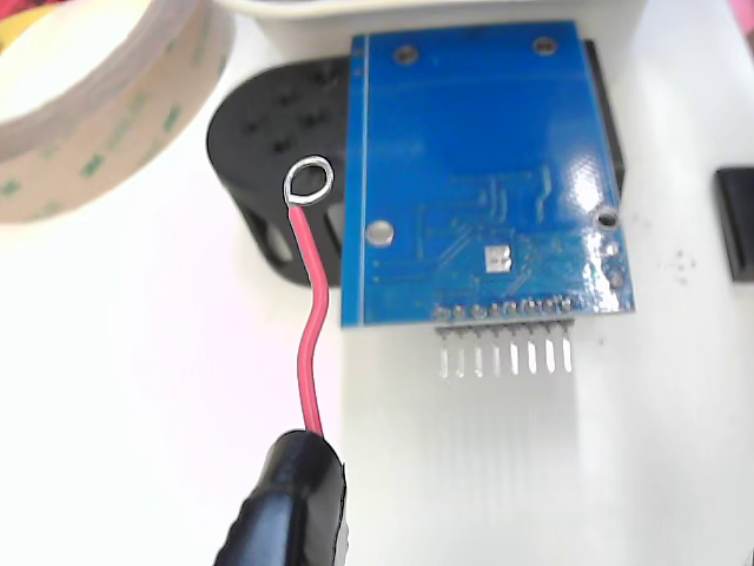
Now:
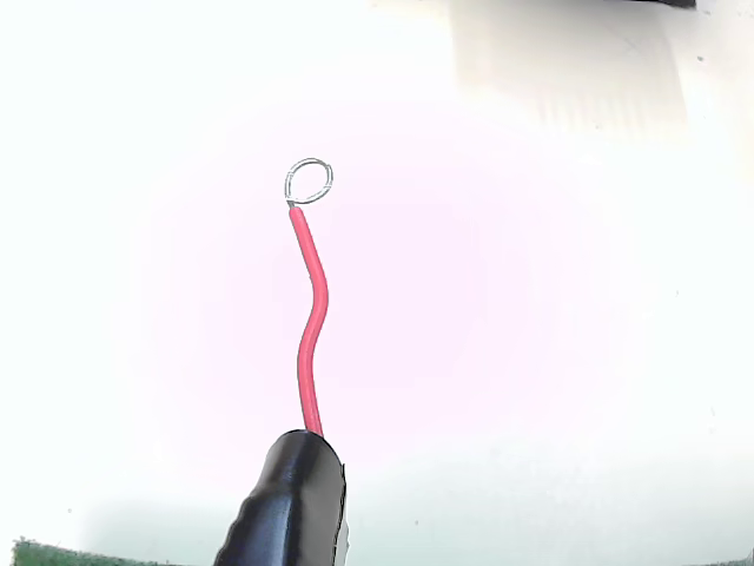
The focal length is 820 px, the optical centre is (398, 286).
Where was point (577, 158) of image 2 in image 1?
[455, 489]
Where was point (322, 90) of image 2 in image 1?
[219, 425]
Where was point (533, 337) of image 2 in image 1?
out of view
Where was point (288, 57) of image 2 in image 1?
[188, 386]
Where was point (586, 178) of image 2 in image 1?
[462, 510]
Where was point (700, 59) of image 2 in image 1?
[600, 341]
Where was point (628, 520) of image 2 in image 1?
out of view
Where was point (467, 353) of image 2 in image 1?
out of view
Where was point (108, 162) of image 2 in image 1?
[52, 491]
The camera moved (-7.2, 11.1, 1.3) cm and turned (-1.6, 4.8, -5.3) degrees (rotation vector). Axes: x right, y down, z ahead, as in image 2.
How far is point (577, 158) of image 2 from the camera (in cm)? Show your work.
In image 1: (455, 489)
Lens distortion: too large to triangulate
Depth ≈ 27.6 cm
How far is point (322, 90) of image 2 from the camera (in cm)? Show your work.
In image 1: (219, 425)
Lens distortion: too large to triangulate
Depth ≈ 29.1 cm
